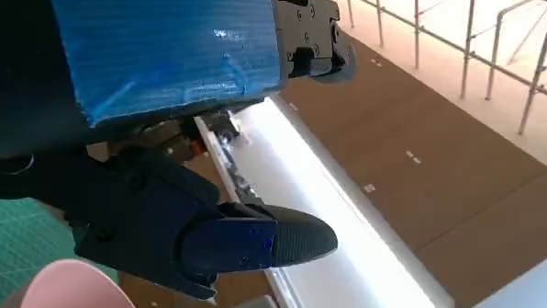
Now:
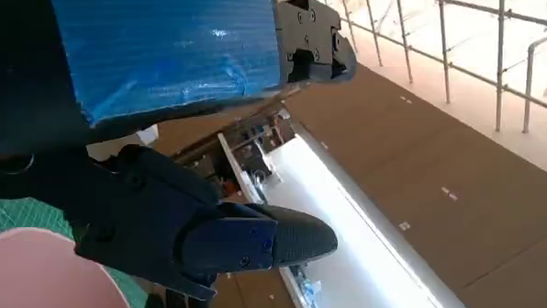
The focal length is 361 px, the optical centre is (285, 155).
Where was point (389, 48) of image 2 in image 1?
[362, 8]
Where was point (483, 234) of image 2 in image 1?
[442, 197]
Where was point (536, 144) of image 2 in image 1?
[497, 111]
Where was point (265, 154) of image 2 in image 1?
[233, 116]
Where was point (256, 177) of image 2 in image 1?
[223, 138]
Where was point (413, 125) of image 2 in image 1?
[382, 89]
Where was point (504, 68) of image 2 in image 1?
[473, 34]
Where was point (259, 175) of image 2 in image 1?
[226, 136]
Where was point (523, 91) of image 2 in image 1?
[489, 58]
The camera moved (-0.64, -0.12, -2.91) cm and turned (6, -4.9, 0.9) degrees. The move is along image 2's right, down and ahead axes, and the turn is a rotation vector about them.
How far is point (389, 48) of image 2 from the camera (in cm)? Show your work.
Match in image 1: (362, 8)
Lens distortion: small
Corrected for the turn = (362, 8) rotated by (-6, 4.9, -0.9) degrees = (390, 46)
Shift in y = 46 - 48 = -2 px, too small to triangulate
Depth by eye ≈ 397.5 cm
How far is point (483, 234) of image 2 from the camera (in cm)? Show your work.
Match in image 1: (442, 197)
Lens distortion: small
Corrected for the turn = (442, 197) rotated by (-6, 4.9, -0.9) degrees = (485, 236)
Shift in x = 485 - 483 = 2 px, too small to triangulate
Depth by eye ≈ 199.2 cm
